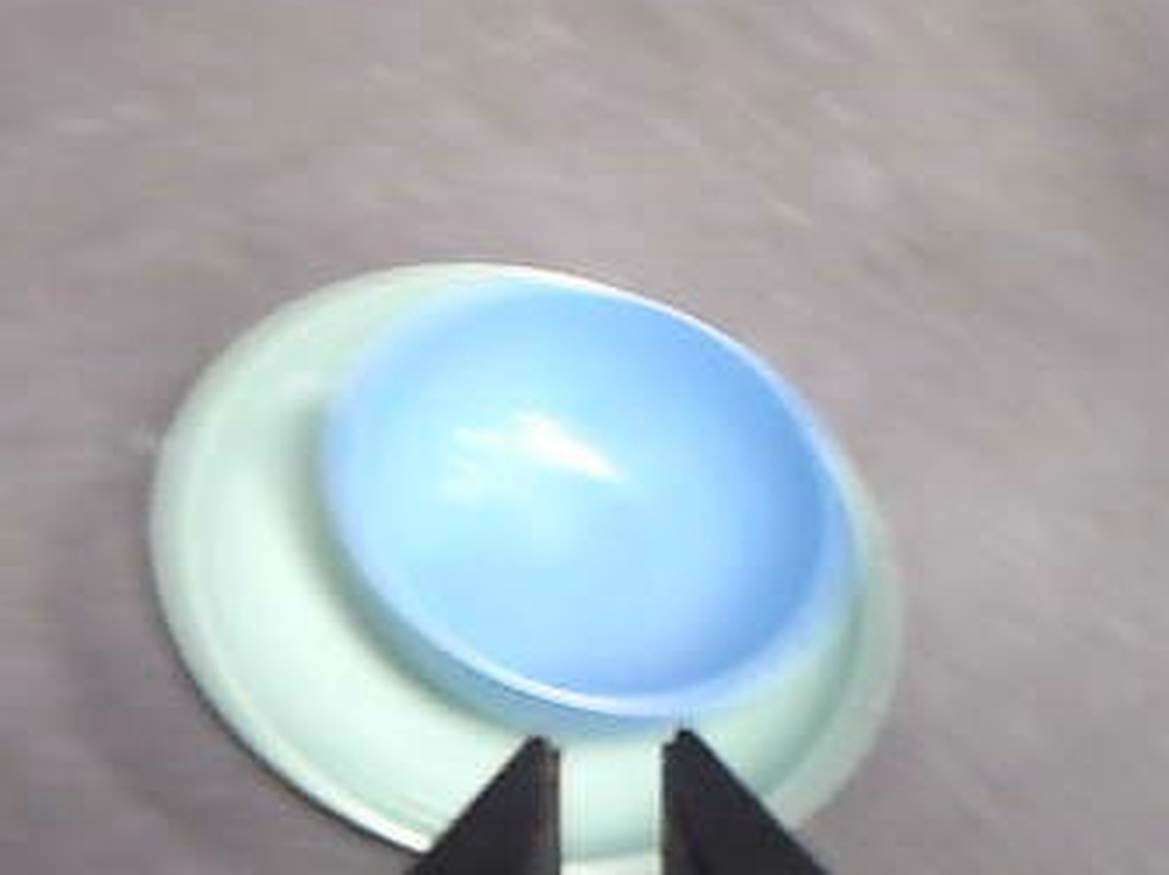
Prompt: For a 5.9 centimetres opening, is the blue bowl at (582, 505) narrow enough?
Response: No.

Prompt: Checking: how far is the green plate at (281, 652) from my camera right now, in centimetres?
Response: It's roughly 41.3 centimetres from the lens.

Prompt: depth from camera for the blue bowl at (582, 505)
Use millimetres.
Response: Close to 467 millimetres.

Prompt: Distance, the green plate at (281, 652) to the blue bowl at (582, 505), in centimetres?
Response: Just about 10.0 centimetres.

